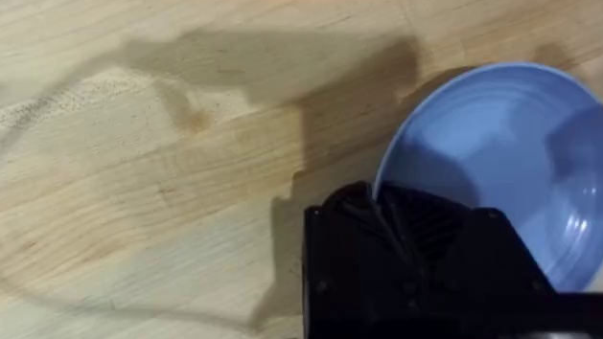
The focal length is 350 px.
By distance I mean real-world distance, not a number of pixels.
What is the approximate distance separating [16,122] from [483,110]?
0.25 m

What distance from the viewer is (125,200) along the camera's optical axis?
19.2cm

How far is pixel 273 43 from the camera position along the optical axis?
0.639ft

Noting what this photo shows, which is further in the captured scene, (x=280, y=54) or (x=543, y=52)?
(x=543, y=52)

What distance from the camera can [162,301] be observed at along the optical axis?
20.5 cm

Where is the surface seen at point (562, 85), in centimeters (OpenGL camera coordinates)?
(14.7, 4.7, -19.9)

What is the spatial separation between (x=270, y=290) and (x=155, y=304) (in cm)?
6.8

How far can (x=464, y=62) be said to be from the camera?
0.22 m

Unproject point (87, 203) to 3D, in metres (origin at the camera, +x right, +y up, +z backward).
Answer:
(-0.117, -0.019, -0.189)

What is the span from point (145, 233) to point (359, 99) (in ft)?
0.48

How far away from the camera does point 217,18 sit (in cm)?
18.7

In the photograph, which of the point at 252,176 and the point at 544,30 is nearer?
the point at 252,176

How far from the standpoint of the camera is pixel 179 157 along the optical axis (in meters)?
0.19

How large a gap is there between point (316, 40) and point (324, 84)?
25mm

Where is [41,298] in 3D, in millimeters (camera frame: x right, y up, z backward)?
(-145, -72, -192)

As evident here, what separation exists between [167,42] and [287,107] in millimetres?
72

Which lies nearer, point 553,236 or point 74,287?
point 74,287

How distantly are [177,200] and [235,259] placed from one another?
1.92 inches

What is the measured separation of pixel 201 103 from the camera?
0.19 meters

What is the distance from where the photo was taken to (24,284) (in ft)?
0.62

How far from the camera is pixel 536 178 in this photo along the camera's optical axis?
21.5cm
